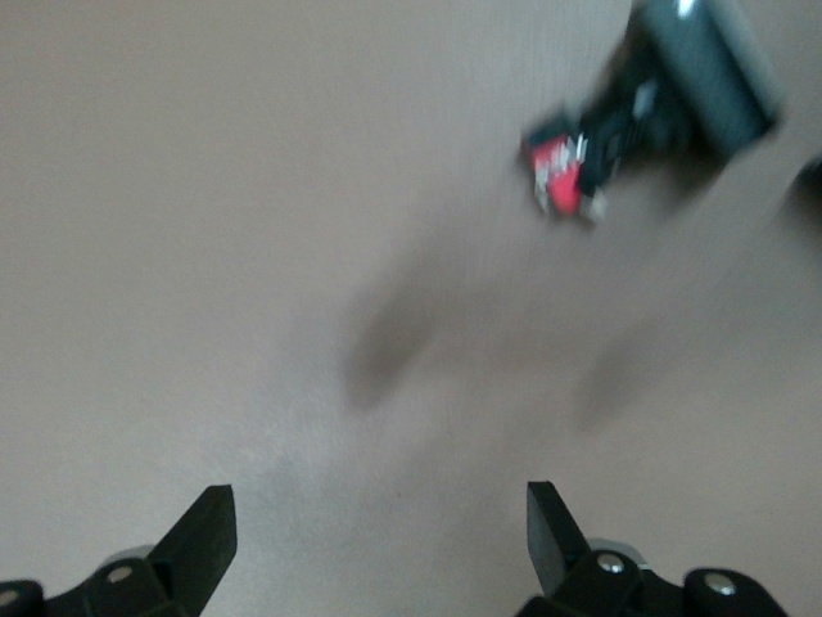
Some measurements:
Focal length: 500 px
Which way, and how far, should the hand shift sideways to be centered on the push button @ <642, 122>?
right: 0.076 m

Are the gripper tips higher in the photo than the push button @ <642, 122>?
no

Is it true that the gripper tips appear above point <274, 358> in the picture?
no

